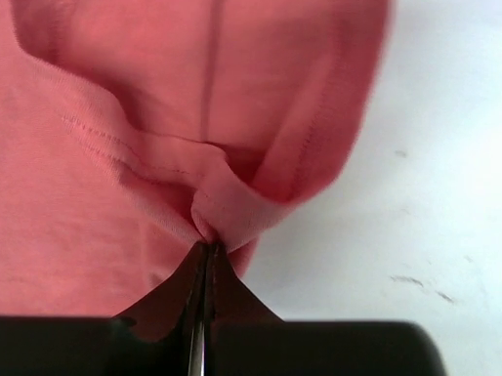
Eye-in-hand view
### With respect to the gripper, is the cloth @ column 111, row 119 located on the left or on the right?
Left

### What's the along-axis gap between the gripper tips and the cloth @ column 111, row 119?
Approx. 0.042 m

